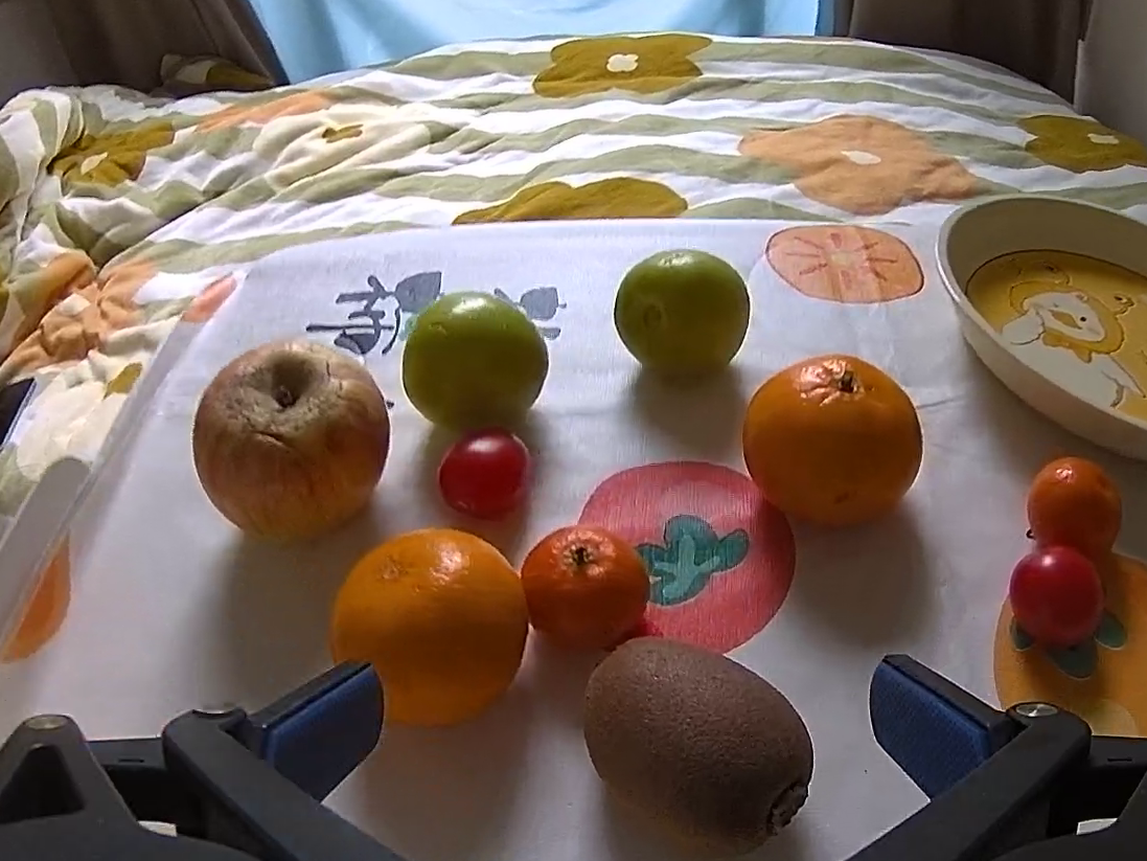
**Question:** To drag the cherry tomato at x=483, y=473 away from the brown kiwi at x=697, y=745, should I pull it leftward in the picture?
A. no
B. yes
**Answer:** B

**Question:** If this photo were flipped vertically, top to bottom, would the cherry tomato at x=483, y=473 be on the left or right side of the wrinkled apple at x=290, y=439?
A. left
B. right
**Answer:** B

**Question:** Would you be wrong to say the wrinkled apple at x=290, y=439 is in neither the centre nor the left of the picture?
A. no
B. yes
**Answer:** B

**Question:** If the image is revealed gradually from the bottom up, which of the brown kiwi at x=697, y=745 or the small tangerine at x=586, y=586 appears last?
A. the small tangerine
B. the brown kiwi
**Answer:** A

